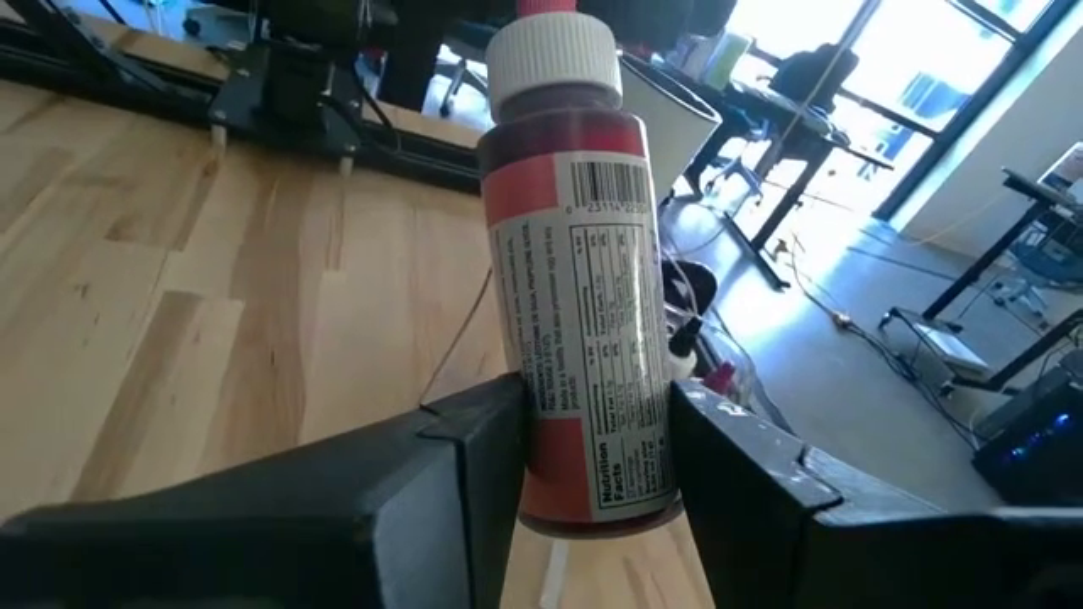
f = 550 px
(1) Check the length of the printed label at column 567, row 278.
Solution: roughly 64 millimetres
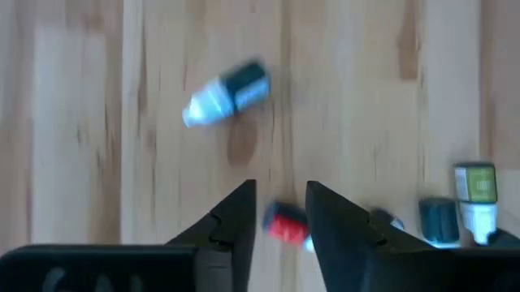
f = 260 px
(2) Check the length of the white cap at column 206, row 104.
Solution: roughly 26 millimetres
